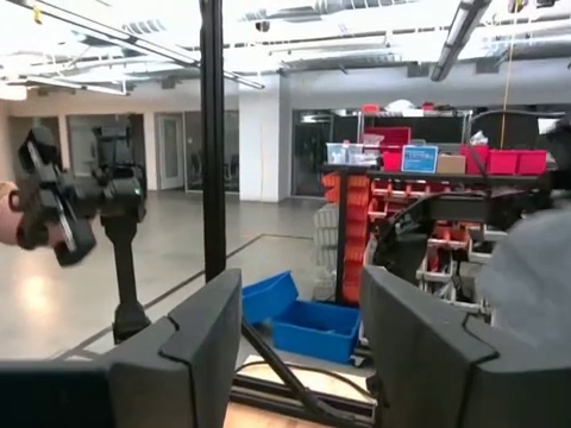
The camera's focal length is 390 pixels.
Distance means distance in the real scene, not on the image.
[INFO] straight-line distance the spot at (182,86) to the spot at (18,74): 2.33 m
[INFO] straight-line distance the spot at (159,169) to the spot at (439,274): 4.80 m
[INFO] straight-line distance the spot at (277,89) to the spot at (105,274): 3.71 m
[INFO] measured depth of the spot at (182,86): 5.74 m
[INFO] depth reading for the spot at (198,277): 3.88 m
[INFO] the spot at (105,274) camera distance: 3.90 m
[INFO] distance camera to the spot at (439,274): 2.23 m
